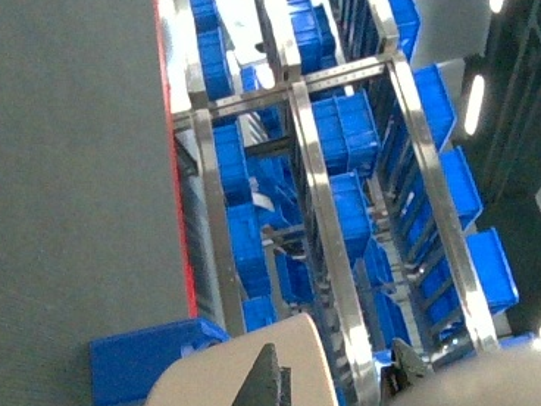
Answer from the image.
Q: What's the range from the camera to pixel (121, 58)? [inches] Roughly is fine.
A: 27
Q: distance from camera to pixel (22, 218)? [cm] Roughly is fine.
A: 37
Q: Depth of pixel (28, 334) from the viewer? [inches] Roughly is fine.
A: 14
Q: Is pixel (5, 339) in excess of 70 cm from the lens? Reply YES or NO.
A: NO
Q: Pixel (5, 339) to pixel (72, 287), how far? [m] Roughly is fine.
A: 0.09
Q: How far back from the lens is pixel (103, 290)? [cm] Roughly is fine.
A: 47
